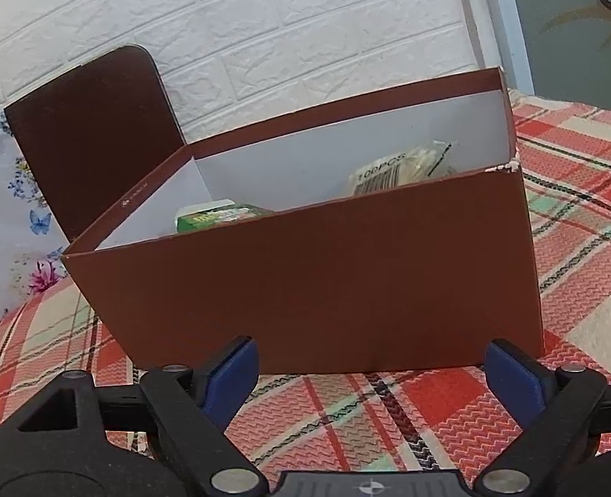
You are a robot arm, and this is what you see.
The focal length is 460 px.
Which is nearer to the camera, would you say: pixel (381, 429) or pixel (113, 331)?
Pixel (381, 429).

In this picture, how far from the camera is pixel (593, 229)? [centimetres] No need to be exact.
About 27 cm.

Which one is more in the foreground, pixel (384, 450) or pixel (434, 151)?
Pixel (384, 450).

